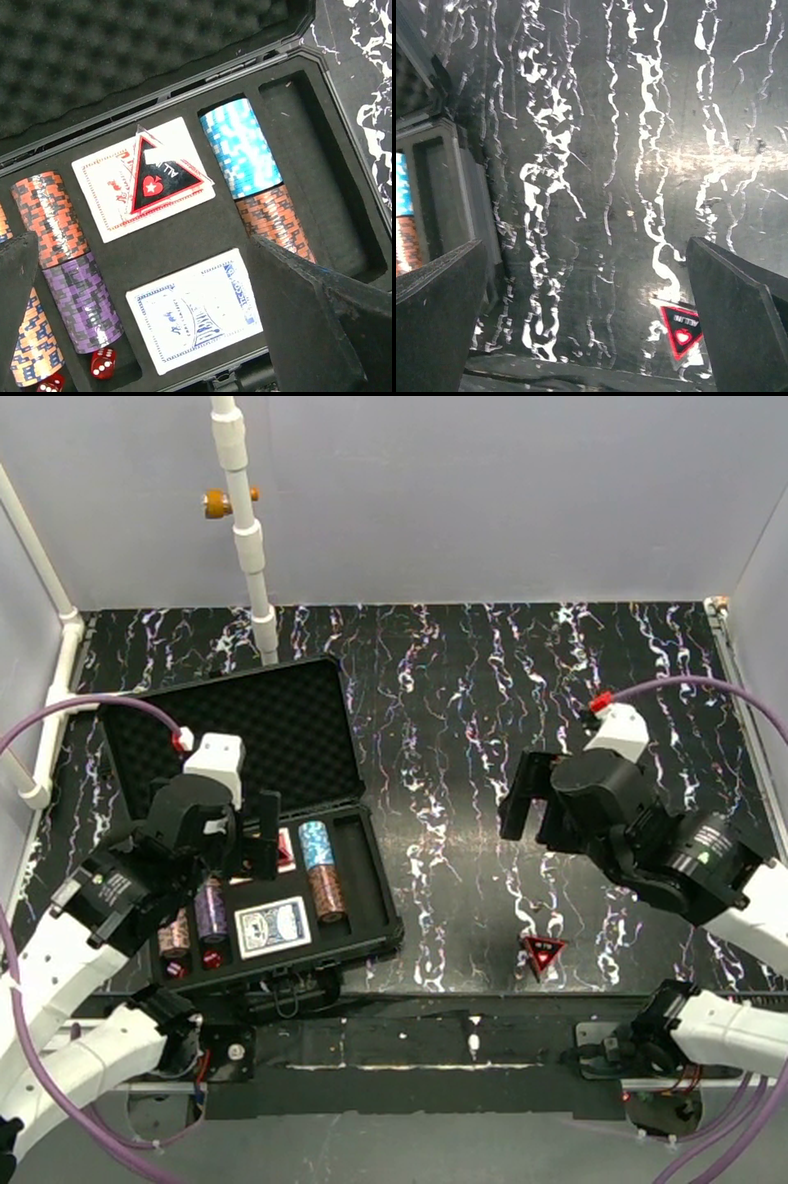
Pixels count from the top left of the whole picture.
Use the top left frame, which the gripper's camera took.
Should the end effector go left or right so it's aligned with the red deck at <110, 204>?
Horizontally, the red deck at <110, 204> is offset from the gripper to the left.
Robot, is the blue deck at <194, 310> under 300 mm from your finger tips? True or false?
true
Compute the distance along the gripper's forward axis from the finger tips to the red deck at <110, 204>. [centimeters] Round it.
Projected onto the approach axis, the distance from the fingertips to the red deck at <110, 204> comes to 8 cm.
